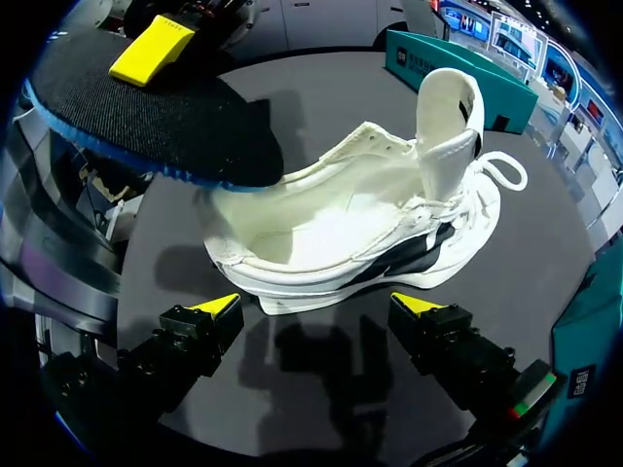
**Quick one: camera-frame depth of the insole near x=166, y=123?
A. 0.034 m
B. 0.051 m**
B

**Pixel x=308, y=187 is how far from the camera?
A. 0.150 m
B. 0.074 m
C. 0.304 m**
A

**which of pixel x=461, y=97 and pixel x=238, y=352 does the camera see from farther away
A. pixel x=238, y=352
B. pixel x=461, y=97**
A

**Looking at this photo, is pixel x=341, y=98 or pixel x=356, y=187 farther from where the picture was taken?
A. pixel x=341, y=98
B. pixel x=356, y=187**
A

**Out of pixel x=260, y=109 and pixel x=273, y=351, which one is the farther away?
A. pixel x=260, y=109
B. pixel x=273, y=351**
A

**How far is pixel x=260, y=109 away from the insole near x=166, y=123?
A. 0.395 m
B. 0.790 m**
A

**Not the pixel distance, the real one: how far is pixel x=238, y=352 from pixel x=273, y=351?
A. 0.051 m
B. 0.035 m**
B

